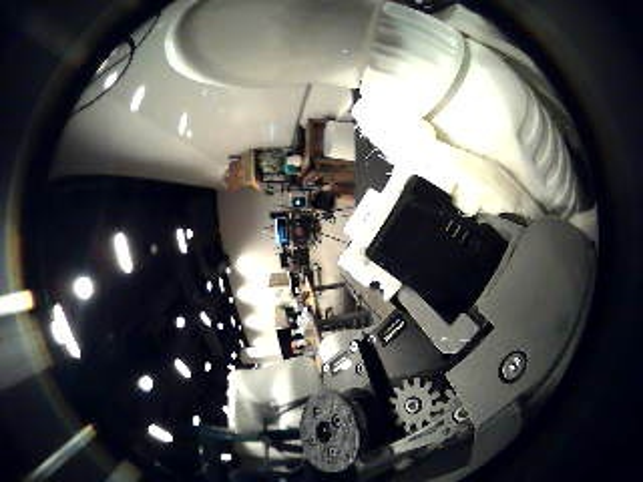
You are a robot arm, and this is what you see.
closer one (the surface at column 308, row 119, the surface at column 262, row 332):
the surface at column 308, row 119
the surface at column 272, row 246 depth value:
21 ft
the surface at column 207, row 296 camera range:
15 ft
